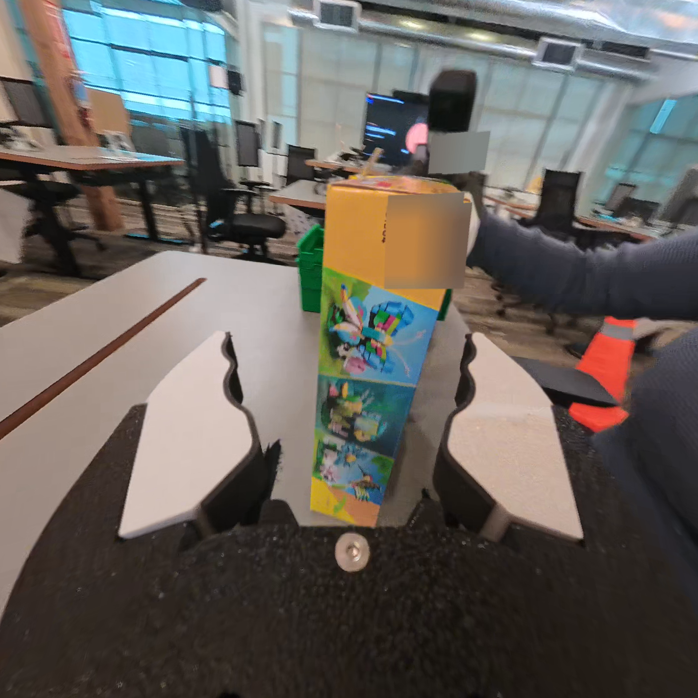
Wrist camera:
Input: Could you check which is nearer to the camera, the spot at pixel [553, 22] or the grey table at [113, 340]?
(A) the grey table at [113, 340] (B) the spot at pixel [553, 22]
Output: (A)
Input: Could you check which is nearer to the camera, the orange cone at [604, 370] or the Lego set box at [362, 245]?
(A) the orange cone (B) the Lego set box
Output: (B)
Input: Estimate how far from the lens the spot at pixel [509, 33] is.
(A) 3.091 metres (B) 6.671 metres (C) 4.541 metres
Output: (C)
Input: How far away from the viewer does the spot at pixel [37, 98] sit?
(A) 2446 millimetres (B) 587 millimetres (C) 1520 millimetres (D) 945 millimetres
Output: (A)
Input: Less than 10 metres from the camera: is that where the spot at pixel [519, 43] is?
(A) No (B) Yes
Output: (B)
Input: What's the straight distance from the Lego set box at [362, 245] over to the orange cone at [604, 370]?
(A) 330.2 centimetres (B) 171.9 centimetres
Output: (B)
